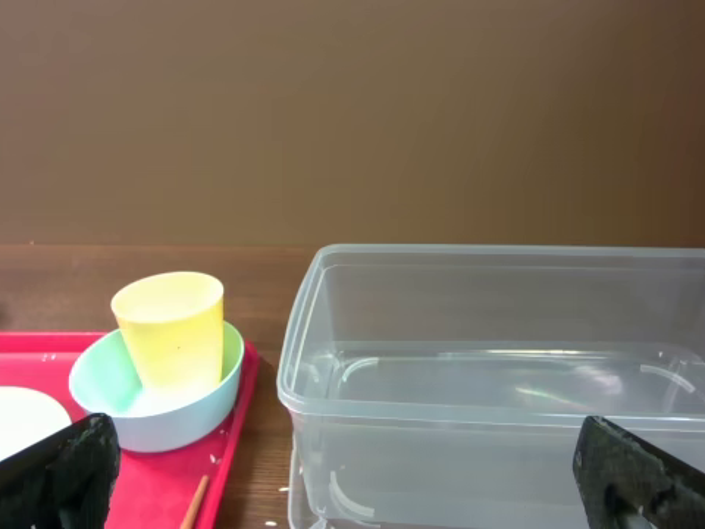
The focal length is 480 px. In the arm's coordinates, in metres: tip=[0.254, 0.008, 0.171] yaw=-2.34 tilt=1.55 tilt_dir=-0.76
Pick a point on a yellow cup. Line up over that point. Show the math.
Yellow cup: at (166, 307)
Going straight down, the gripper lands: below the image
Gap right in the image ≈ -0.131 m
Gap up in the image ≈ 0.217 m
Image right, in the arm's axes = (cos(yaw), sin(yaw)) = (cos(-2.34), sin(-2.34)) = (-0.696, -0.718)
Image up, in the arm's axes = (-sin(yaw), cos(yaw)) = (0.718, -0.696)
Move = gap right × image right + gap up × image up = -0.131 × (-0.696, -0.718) + 0.217 × (0.718, -0.696) = (0.247, -0.057) m
New position = tip + move = (0.254, 0.008) + (0.247, -0.057) = (0.501, -0.049) m
Length of the move = √(0.247² + (-0.057)²) = 0.253 m
Lined up already (within 0.02 m)? 0.253 ≥ 0.02, so no
